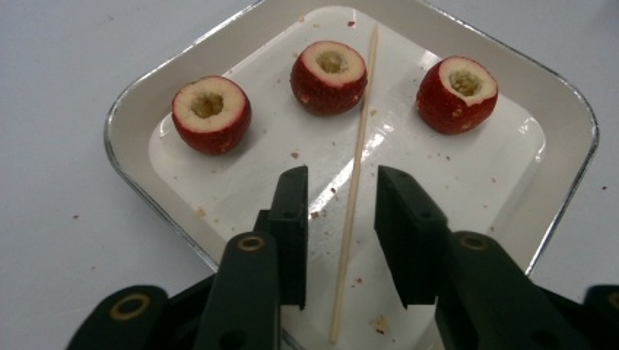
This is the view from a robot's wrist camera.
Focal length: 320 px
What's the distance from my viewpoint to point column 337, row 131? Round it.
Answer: The range from the camera to point column 337, row 131 is 14 cm.
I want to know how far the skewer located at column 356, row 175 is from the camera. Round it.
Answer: The camera sees the skewer located at column 356, row 175 at a depth of 13 cm.
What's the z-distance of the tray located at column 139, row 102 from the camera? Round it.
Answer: From where the picture was taken, the tray located at column 139, row 102 is about 12 cm away.
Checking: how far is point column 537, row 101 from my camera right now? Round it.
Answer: The z-distance from the camera to point column 537, row 101 is 14 cm.
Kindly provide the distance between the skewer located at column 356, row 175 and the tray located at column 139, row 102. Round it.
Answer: Measured point to point, the skewer located at column 356, row 175 and the tray located at column 139, row 102 are 9 cm apart.
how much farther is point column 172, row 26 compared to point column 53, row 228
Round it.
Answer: From the viewpoint, point column 172, row 26 is farther than point column 53, row 228 by approximately 5 cm.
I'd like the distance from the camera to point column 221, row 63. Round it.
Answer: Point column 221, row 63 lies at roughly 14 cm from the camera.
